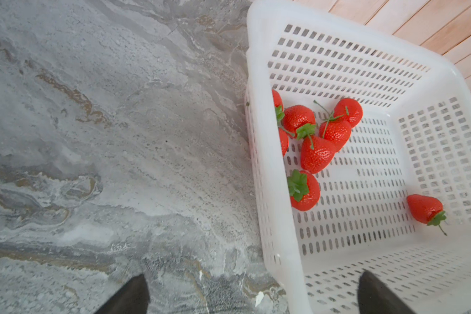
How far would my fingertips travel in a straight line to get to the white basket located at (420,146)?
370 millimetres.
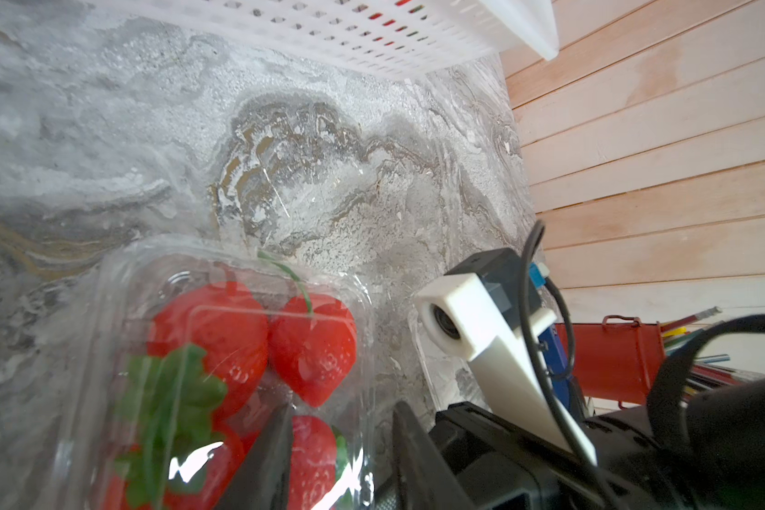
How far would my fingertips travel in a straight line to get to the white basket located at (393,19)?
153 millimetres.
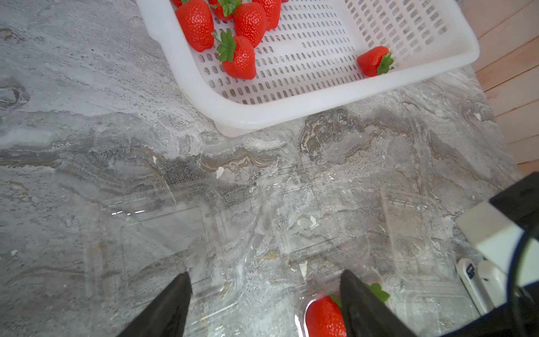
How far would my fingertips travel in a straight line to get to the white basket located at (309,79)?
240 millimetres.
